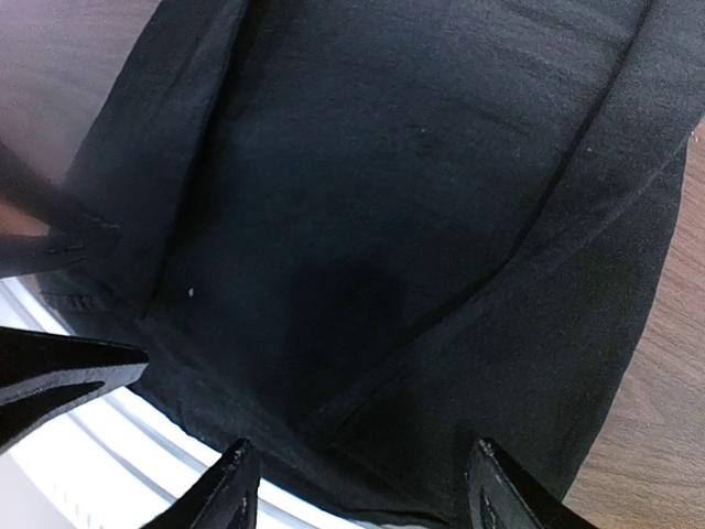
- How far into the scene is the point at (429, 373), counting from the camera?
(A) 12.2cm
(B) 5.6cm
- (A) 12.2cm
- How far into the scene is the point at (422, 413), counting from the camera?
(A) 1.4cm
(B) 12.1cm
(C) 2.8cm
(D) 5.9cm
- (B) 12.1cm
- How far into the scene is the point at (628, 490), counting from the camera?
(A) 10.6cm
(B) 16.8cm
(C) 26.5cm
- (A) 10.6cm
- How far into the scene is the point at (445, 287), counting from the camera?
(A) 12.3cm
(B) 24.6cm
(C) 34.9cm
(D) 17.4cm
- (A) 12.3cm
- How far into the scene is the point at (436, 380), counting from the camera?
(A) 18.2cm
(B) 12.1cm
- (B) 12.1cm
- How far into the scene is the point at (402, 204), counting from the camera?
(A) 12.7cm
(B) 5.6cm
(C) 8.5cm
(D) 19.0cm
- (A) 12.7cm
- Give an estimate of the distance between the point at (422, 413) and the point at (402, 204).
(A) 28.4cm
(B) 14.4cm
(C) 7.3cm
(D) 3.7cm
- (C) 7.3cm
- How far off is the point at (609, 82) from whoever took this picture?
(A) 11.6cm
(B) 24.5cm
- (A) 11.6cm
